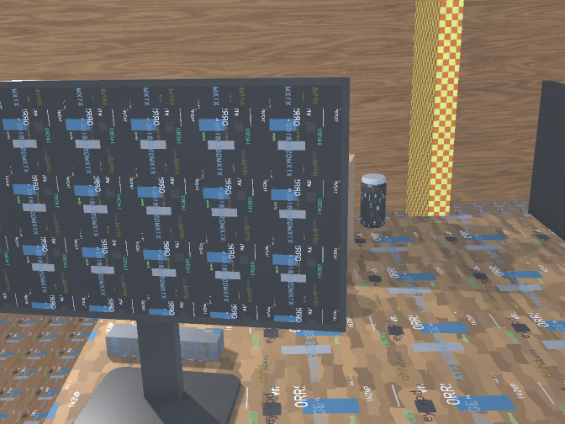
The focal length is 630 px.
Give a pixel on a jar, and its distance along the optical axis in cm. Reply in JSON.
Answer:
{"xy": [372, 200], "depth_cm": 162.5}

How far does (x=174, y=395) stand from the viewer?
930 millimetres

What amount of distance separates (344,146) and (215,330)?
459 mm

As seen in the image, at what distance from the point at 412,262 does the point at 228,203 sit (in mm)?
731

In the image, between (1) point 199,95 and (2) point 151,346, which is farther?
(2) point 151,346

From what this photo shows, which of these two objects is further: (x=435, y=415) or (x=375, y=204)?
(x=375, y=204)

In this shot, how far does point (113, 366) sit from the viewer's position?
3.408ft

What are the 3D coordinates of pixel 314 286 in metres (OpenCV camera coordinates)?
(0.043, 0.098, 0.832)

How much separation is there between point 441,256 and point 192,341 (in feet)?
2.23

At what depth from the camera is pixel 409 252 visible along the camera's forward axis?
1.49 meters

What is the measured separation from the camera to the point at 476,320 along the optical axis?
1.18 metres

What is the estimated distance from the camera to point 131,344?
3.469 ft

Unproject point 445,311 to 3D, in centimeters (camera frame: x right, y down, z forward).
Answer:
(30.9, 18.9, 120.9)

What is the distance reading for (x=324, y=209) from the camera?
2.614 ft

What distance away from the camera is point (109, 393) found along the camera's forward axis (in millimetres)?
949

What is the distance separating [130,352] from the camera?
3.488ft

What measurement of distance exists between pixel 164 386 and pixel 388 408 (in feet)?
1.09
